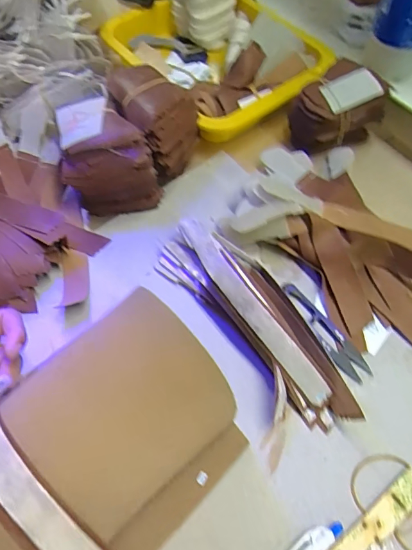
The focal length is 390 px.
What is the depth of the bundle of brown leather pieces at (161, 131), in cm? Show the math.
Edges: (117, 66), (180, 174)
Physical size parallel to the image plane ≈ 13.2 cm
Size in pixels = √((180 - 117)² + (174 - 66)²) = 125 px
Distance from the camera = focal length × physical size / size in pixels = 390 × 13.2 / 125 = 41.2 cm
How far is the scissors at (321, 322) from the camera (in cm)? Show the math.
Edges: (289, 283), (371, 376)
Physical size parallel to the image plane ≈ 10.7 cm
Size in pixels = √((371 - 289)² + (376 - 283)²) = 124 px
Distance from the camera = focal length × physical size / size in pixels = 390 × 10.7 / 124 = 33.7 cm
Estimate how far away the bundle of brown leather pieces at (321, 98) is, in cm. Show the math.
Edges: (289, 112), (385, 111)
Physical size parallel to the image plane ≈ 10.4 cm
Size in pixels = √((385 - 289)² + (112 - 111)²) = 96 px
Distance from the camera = focal length × physical size / size in pixels = 390 × 10.4 / 96 = 42.2 cm
